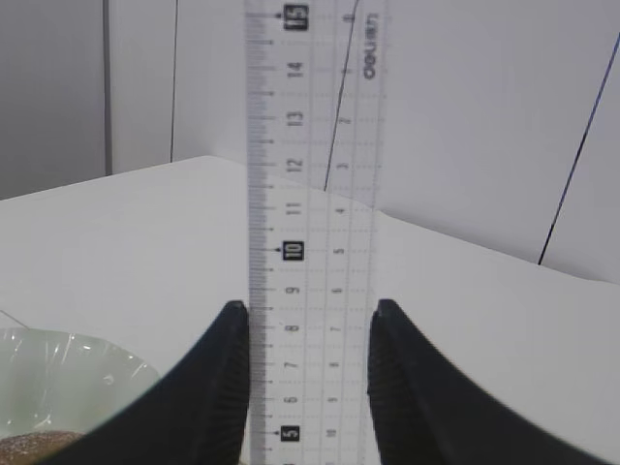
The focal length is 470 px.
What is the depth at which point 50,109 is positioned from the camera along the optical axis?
1133 mm

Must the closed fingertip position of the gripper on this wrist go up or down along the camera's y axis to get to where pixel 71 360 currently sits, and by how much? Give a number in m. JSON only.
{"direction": "down", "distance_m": 0.085}

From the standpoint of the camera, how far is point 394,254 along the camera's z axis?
0.73m

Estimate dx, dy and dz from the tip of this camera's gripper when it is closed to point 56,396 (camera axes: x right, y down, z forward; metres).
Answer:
(-0.186, 0.109, 0.230)

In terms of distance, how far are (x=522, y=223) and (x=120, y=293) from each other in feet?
2.01

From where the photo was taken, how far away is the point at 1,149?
1068 millimetres

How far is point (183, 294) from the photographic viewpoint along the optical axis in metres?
0.54

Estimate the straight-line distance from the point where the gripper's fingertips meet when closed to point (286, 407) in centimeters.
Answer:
2.4

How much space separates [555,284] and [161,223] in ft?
1.93

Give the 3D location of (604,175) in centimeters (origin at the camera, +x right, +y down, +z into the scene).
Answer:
(42.8, -5.6, 70.1)

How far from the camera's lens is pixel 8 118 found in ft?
3.47

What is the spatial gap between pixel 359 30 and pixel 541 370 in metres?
0.51

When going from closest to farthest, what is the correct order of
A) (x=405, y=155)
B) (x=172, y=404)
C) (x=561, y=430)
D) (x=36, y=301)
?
(x=172, y=404), (x=561, y=430), (x=36, y=301), (x=405, y=155)

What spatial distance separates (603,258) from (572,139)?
0.620 ft

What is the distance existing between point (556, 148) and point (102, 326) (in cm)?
66.4

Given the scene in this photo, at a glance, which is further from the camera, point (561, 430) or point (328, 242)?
point (561, 430)

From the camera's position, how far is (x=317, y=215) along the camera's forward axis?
107 mm

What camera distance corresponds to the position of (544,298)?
0.65 m

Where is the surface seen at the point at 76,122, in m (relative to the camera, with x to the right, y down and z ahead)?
(-0.590, -0.229, 1.200)

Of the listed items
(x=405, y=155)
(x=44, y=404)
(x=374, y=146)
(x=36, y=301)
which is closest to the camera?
(x=374, y=146)

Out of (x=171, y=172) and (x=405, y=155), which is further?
(x=171, y=172)

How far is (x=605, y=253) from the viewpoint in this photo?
0.73 m

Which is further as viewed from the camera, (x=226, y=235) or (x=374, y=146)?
(x=226, y=235)

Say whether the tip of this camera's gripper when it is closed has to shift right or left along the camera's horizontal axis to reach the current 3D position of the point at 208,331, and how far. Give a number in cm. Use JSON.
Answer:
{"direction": "left", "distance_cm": 2.0}

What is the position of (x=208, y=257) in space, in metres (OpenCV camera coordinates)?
(-0.137, 0.058, 0.633)

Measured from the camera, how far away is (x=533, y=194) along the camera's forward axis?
75.9 cm
